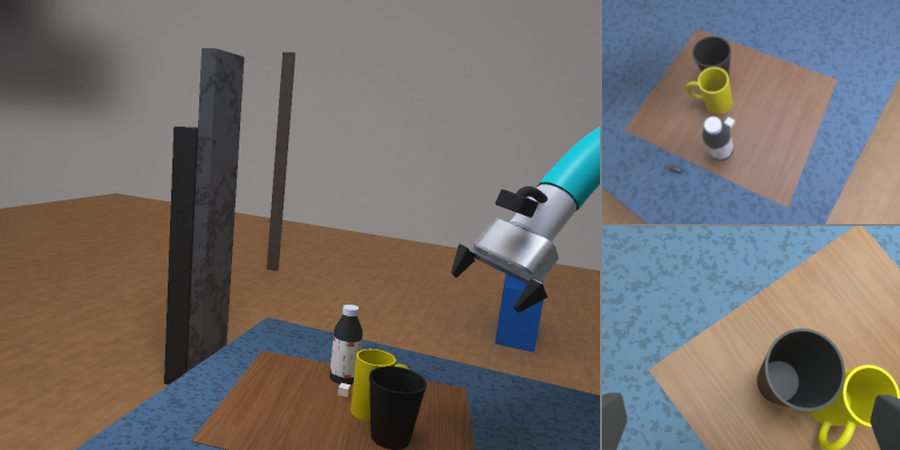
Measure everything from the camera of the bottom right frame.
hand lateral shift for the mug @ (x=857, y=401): 15.3cm to the right
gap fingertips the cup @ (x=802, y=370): 28.3cm
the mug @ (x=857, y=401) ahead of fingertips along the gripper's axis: 22.7cm
